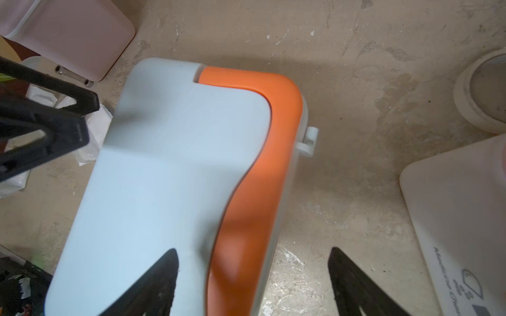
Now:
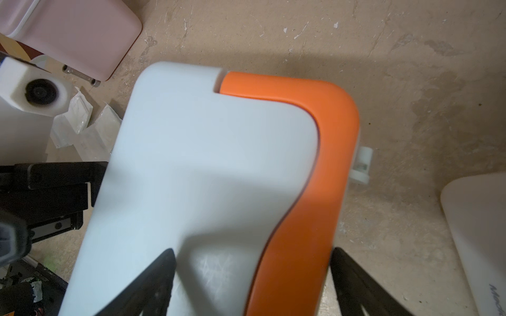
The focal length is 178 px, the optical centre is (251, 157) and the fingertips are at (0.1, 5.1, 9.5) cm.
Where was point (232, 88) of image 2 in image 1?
[208, 79]
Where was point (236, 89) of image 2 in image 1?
[211, 79]
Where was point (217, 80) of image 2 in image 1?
[197, 72]
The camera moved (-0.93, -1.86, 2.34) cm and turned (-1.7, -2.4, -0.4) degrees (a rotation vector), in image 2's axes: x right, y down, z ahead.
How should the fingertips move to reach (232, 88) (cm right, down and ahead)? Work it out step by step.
Same point in image 1: (208, 79)
Lens distortion: small, but non-square pixels can throw off triangulation
Estimated depth ≈ 10.3 cm
Right of the camera ≈ -1.1 cm
Down from the camera ≈ -3.7 cm
Offset = (right, down, depth) − fingertips = (-1.1, -3.7, 10.3) − (0.1, 5.1, 9.5) = (-1.2, -8.8, 0.8) cm
Between the fingers? no
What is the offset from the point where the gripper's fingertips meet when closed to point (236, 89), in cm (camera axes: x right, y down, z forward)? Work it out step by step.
Same point in image 1: (211, 79)
Lens distortion: small, but non-square pixels can throw off triangulation
Estimated depth ≈ 10.2 cm
Right of the camera ≈ -0.9 cm
Down from the camera ≈ -3.6 cm
Offset = (right, down, depth) − fingertips = (-0.9, -3.6, 10.2) − (0.1, 5.1, 9.5) = (-1.0, -8.7, 0.7) cm
Between the fingers? no
